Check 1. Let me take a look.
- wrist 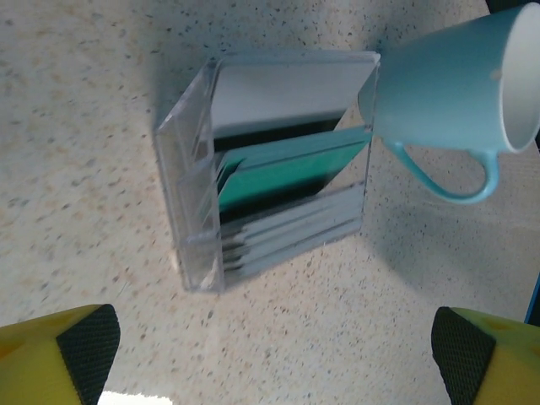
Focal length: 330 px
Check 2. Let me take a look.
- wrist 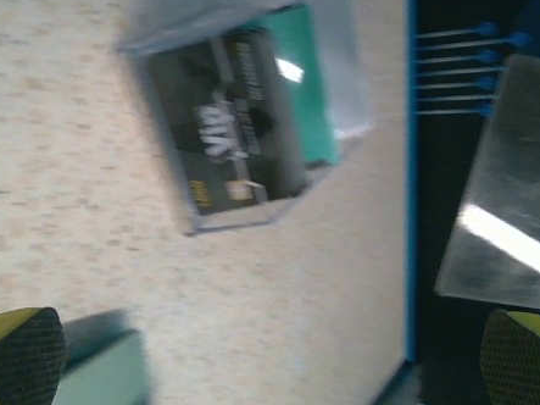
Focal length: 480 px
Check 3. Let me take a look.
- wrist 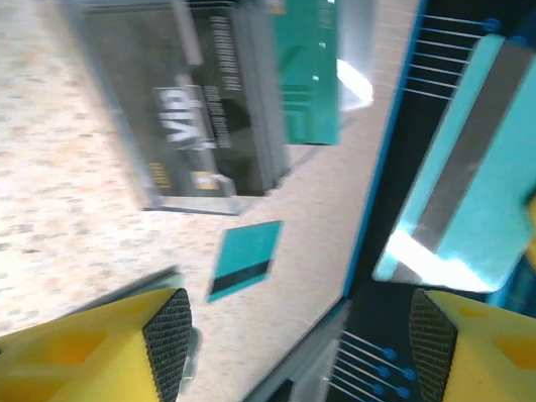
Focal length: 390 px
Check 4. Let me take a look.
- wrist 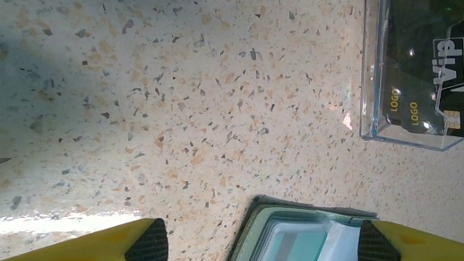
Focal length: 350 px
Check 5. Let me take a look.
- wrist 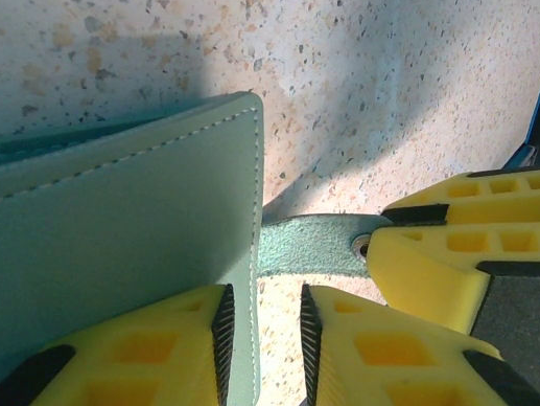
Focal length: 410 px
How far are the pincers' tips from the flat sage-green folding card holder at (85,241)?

about 4.5 centimetres

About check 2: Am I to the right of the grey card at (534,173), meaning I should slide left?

nope

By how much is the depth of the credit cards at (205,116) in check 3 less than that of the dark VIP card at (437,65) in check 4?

3.9 centimetres

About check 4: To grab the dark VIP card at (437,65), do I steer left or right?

right

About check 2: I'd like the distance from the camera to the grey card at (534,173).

about 15.8 centimetres

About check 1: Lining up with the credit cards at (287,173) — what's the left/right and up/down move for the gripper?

right: 0.5 centimetres, then up: 1.5 centimetres

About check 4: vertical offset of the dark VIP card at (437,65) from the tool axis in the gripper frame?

up: 0.8 centimetres

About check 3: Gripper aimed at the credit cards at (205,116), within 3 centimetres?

nope

